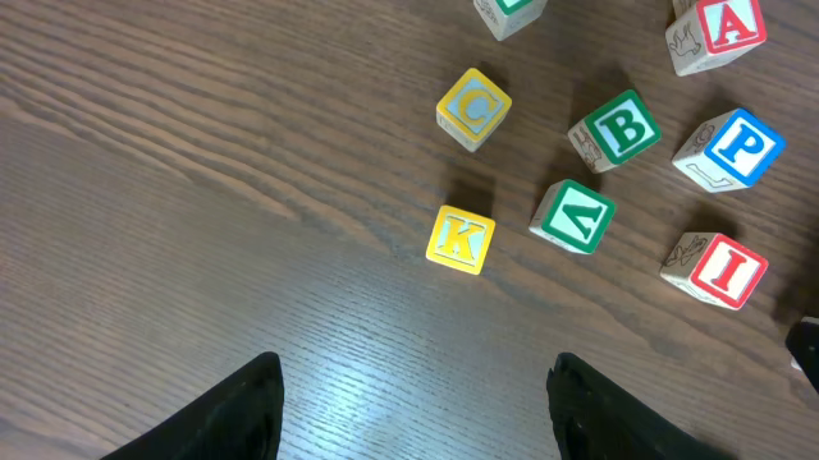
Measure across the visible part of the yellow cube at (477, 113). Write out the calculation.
Physical span ≈ 3.0 cm
Opposite edges: (451, 90), (494, 128)
Span in pixels = √((494 - 451)² + (128 - 90)²) = 57 px
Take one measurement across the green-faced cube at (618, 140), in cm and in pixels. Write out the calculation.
Physical span ≈ 2.9 cm
Opposite edges: (599, 110), (629, 157)
Span in pixels = √((629 - 599)² + (157 - 110)²) = 56 px
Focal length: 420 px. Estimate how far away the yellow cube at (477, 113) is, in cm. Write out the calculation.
Distance = focal length × physical span / span in pixels = 420 × 3.0 / 57 = 22.1 cm
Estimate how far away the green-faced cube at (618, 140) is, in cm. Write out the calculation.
Distance = focal length × physical span / span in pixels = 420 × 2.9 / 56 = 21.8 cm
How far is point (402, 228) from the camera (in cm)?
25.1
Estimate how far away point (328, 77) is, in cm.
25.4
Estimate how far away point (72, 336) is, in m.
0.266
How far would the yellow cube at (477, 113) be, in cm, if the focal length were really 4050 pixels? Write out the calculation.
Distance = focal length × physical span / span in pixels = 4050 × 3.0 / 57 = 213.2 cm
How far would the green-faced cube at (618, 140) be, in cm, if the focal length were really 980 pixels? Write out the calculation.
Distance = focal length × physical span / span in pixels = 980 × 2.9 / 56 = 50.8 cm
